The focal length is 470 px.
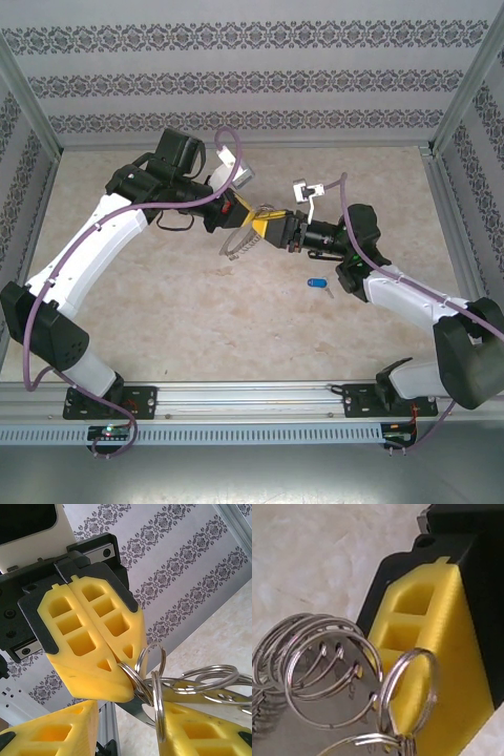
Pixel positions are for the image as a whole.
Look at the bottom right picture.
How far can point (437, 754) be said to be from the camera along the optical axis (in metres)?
0.123

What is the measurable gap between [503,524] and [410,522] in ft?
1.343

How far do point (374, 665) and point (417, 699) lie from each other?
0.55 inches

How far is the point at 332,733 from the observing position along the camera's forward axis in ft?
0.371

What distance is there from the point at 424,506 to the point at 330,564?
14.8 centimetres

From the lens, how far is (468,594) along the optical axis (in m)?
0.129

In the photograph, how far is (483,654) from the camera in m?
0.143

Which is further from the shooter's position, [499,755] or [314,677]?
[499,755]

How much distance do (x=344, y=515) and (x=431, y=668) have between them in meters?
0.418

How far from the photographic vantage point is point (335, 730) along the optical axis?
0.113 meters

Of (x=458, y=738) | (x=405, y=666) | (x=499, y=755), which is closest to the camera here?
(x=405, y=666)

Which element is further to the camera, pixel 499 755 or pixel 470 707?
pixel 499 755

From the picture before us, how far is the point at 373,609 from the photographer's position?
13.0cm

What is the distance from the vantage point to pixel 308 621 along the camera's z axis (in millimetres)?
123

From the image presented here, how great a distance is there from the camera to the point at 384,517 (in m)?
0.522

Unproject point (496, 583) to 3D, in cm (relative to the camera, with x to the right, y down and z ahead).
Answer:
(3.7, -1.4, 14.5)

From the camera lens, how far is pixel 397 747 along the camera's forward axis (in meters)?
0.100

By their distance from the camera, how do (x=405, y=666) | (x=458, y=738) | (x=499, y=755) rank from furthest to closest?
(x=499, y=755), (x=458, y=738), (x=405, y=666)

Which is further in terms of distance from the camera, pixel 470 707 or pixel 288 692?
pixel 470 707

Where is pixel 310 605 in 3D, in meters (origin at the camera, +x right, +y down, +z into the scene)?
(-0.062, -0.022, 0.446)

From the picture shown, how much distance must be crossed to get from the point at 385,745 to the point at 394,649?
0.028 meters

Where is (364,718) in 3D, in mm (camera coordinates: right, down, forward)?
(-3, 21, 112)

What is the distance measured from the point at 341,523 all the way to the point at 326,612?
11.1 centimetres
